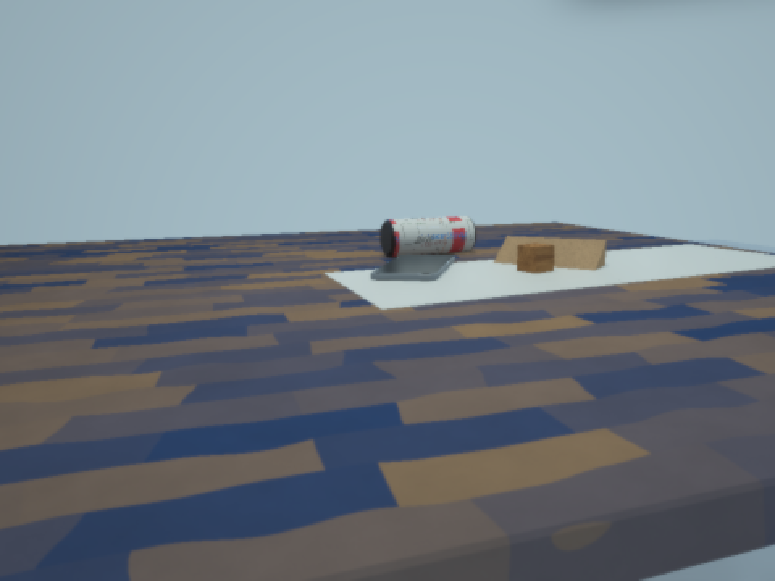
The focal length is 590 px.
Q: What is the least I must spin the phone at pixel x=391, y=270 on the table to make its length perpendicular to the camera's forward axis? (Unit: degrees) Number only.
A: 75
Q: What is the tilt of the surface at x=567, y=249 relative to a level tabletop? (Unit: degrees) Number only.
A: 36
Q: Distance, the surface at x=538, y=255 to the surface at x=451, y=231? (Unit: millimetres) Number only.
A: 198
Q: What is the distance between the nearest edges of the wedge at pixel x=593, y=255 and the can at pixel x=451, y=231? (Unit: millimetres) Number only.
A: 73
